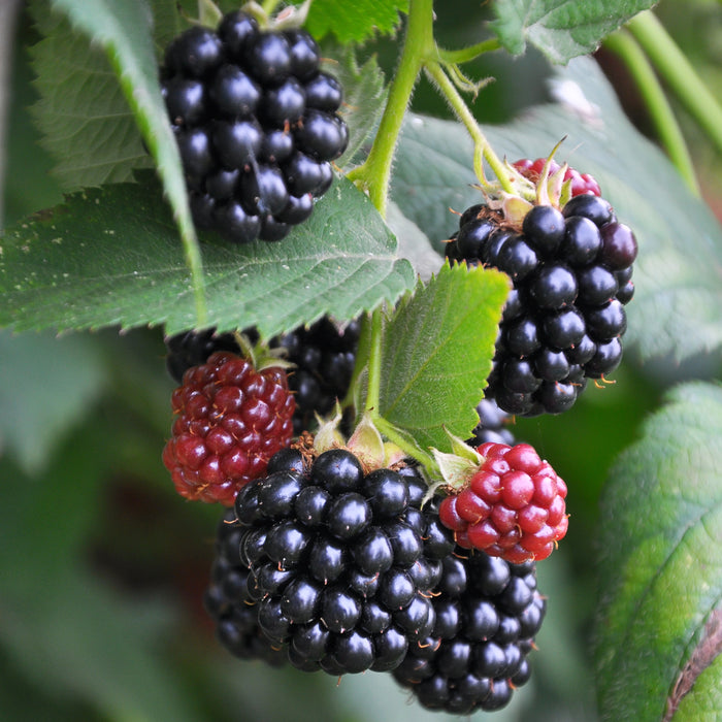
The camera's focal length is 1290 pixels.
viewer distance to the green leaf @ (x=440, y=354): 15cm.
